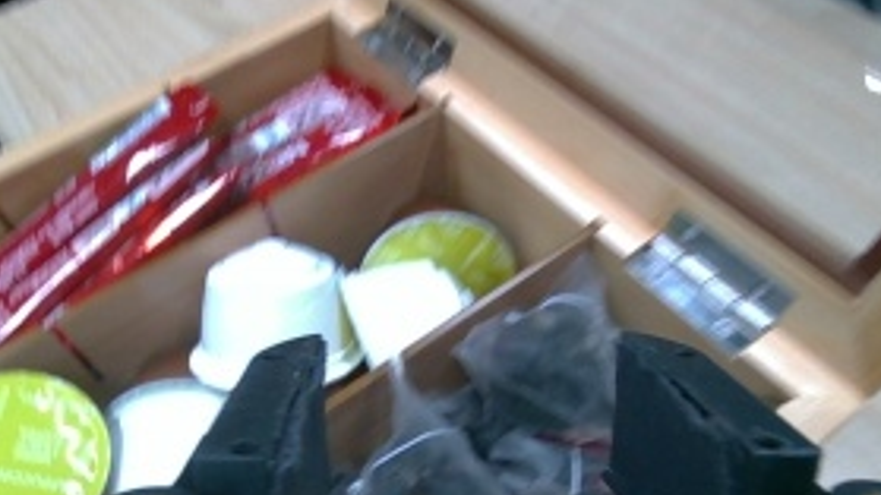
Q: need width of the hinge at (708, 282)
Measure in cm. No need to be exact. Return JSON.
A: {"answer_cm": 2}
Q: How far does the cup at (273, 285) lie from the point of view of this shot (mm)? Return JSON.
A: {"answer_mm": 189}
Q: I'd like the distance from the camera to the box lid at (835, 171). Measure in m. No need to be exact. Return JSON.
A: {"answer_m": 0.30}
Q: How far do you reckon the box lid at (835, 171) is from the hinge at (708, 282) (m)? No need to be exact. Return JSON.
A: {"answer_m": 0.17}
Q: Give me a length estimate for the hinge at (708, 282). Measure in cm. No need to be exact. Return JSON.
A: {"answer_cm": 4}
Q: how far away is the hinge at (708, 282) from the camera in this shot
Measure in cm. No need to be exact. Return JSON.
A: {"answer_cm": 18}
